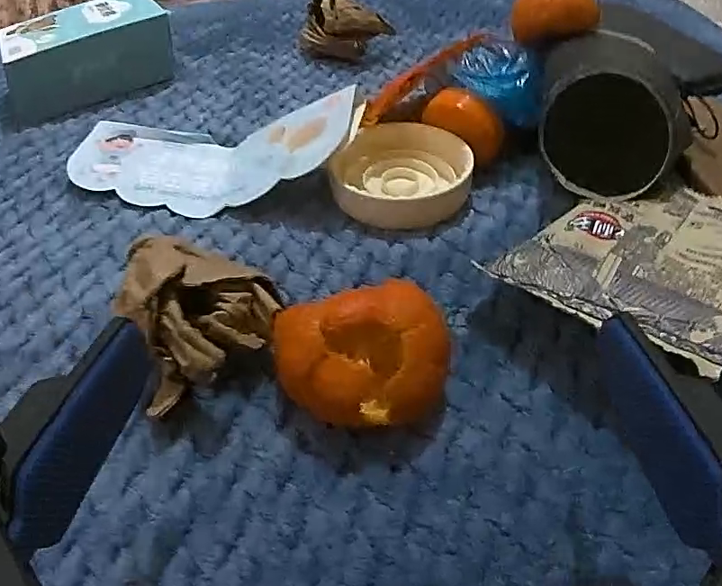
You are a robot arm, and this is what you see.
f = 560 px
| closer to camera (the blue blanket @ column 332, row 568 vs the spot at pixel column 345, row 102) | blue blanket @ column 332, row 568 |
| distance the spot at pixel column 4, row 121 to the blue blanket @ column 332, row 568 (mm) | 312 |
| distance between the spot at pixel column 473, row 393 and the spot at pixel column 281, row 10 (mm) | 357 |
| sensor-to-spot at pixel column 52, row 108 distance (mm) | 282 |
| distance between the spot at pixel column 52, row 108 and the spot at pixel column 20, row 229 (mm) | 115 |
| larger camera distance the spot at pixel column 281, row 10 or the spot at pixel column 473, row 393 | spot at pixel column 281, row 10 |
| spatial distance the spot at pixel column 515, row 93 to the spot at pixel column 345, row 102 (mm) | 75 |
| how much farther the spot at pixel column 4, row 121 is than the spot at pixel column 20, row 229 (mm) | 72 |
